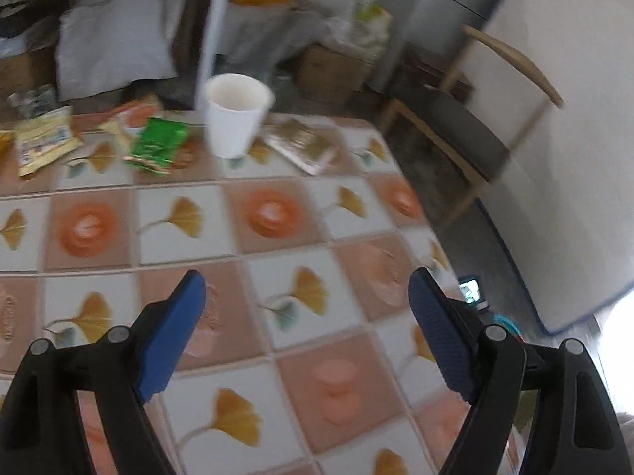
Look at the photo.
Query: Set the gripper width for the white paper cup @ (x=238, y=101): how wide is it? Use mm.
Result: 66mm.
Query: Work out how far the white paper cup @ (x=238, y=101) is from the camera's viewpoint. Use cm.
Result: 33.6cm.
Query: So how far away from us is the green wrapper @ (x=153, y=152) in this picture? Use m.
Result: 0.291m.
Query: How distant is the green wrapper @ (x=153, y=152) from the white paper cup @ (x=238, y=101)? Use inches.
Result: 4.5in.
